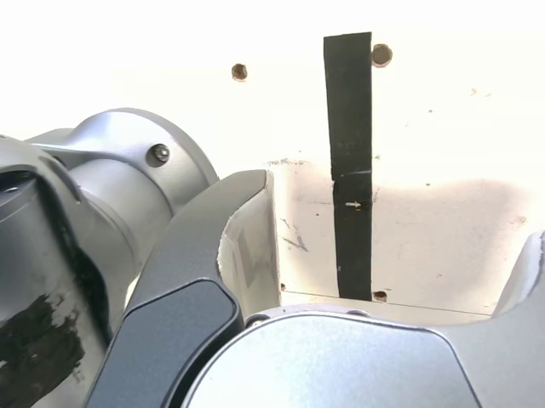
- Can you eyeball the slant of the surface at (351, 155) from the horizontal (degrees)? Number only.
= 0
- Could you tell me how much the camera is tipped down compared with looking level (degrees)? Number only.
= 56
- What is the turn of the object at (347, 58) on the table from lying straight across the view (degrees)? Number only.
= 82
